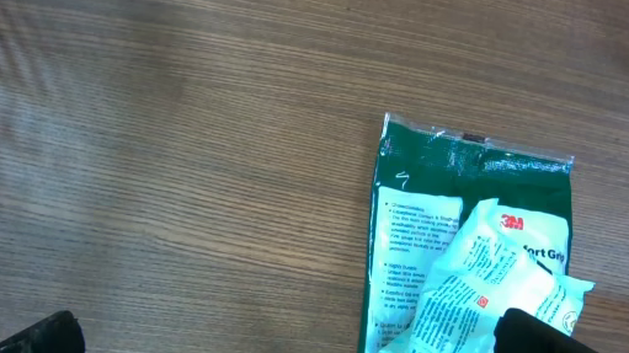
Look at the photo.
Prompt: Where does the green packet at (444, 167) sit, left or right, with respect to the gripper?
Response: right

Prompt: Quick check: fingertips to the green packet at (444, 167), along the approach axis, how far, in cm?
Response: 16.0 centimetres

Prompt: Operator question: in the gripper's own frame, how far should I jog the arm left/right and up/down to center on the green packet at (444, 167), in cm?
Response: right: 9.6 centimetres and down: 2.4 centimetres

